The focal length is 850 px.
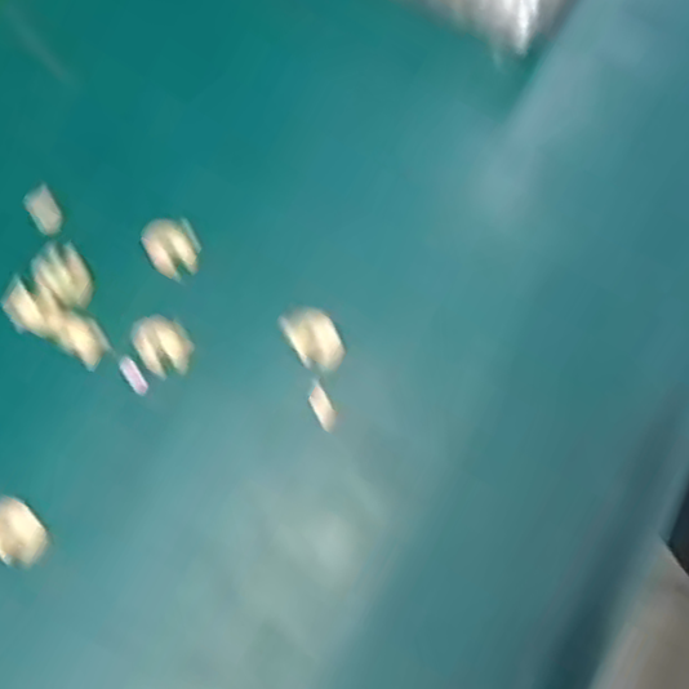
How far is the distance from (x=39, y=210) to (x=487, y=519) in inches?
8.57

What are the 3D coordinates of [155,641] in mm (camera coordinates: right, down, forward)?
(-67, 106, 301)

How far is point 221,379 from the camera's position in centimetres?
33.4

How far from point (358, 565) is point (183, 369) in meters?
0.101

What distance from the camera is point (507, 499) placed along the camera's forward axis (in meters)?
0.324

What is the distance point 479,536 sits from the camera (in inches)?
12.49

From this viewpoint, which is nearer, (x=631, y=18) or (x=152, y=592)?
(x=152, y=592)

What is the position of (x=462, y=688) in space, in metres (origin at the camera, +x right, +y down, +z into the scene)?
(0.041, 0.120, 0.298)

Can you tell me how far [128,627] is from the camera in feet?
0.995

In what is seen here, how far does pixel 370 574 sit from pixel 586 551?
0.080m

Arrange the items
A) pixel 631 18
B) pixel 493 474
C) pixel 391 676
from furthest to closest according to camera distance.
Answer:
pixel 631 18, pixel 493 474, pixel 391 676

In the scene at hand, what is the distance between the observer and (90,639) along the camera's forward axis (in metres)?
0.301

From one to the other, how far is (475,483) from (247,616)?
0.322ft

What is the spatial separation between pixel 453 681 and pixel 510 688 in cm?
2.0

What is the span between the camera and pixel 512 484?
12.89 inches

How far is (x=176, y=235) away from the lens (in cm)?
34.7

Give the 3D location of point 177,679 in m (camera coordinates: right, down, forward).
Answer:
(-0.059, 0.118, 0.298)

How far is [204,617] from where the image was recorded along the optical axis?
11.92 inches

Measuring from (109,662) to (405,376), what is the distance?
0.506ft

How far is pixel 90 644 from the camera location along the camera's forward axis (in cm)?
30.1

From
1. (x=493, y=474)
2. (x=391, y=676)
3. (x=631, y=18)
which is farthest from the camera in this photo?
(x=631, y=18)

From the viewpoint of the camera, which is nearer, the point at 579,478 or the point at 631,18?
the point at 579,478
